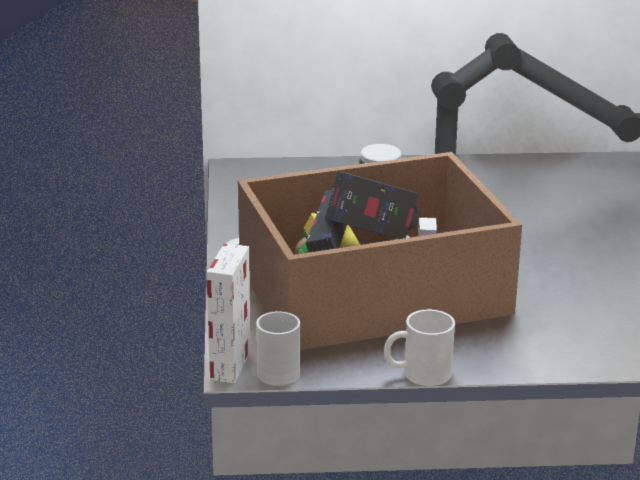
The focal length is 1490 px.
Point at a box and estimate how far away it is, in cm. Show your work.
Location: (371, 205)
Edges: (331, 194), (411, 216)
Size in the image = √((411 - 331)² + (216 - 194)²) = 83 px
Real size ≈ 13.7 cm
Distance = focal length · real size / size in the image = 1490 · 13.7 / 83 = 245.9 cm
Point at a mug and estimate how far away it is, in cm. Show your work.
Location: (278, 348)
Edges: (277, 312), (277, 385)
Size in the image = 385 - 312 = 73 px
Real size ≈ 11.4 cm
Distance = focal length · real size / size in the image = 1490 · 11.4 / 73 = 232.7 cm
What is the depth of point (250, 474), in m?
3.436
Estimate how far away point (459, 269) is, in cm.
243.3
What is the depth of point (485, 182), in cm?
296.5
